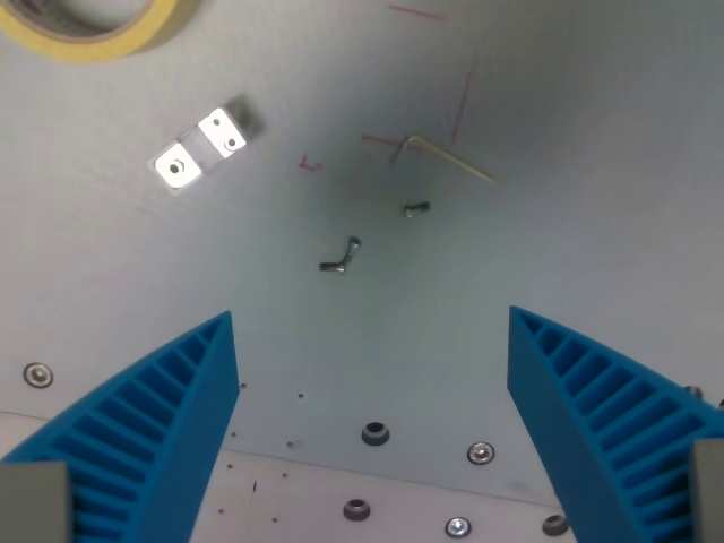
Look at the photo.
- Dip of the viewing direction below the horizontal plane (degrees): 69
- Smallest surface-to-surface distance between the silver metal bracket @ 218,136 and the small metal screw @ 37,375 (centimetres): 15.2
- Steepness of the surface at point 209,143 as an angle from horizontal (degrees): 14
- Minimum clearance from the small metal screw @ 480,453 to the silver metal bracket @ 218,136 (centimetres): 23.8
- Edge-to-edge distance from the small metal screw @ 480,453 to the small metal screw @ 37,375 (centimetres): 26.4
